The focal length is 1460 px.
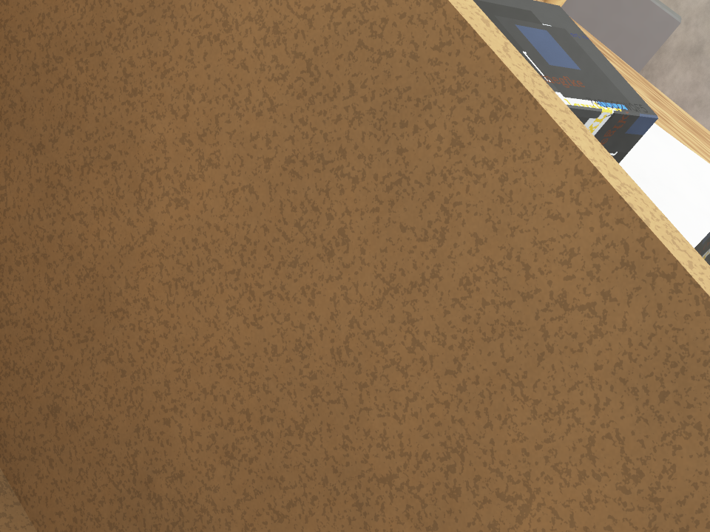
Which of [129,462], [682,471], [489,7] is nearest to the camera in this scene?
[682,471]

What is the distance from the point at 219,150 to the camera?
301mm

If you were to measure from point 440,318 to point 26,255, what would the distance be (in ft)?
0.40

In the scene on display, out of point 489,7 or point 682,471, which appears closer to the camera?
point 682,471

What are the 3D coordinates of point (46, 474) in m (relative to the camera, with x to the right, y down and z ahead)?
(-0.072, 0.049, 0.343)

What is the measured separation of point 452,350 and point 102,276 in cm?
9.7

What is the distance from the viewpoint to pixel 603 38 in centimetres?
324.8

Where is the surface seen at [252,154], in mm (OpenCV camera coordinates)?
(-21, -23, 295)

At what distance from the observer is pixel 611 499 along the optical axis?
24.6cm

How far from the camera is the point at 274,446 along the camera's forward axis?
0.969 feet

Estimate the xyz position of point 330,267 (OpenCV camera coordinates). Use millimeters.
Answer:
(-5, 0, 283)

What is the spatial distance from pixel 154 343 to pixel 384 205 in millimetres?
71

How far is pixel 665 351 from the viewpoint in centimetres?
23.8

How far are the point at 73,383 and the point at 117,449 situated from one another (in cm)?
2.0

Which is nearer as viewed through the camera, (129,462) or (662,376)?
(662,376)

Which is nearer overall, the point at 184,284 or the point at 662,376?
the point at 662,376

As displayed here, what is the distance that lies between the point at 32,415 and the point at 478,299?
13.2 cm

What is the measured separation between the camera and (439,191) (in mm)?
265

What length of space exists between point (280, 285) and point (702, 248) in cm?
35.1

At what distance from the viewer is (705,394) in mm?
234

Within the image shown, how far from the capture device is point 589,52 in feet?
2.04

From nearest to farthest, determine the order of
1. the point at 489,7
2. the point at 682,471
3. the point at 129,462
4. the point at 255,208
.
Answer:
the point at 682,471 → the point at 255,208 → the point at 129,462 → the point at 489,7

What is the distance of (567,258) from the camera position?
0.25m
